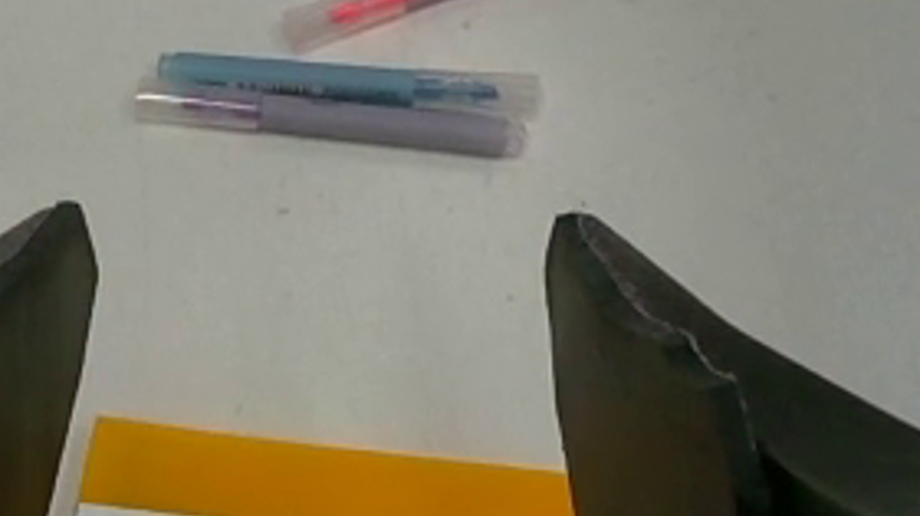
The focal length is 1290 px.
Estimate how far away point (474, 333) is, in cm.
36.6
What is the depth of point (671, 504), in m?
0.091
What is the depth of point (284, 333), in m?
0.366
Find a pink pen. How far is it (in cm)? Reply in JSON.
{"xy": [317, 24], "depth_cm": 41.9}
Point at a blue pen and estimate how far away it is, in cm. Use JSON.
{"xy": [251, 73], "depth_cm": 40.4}
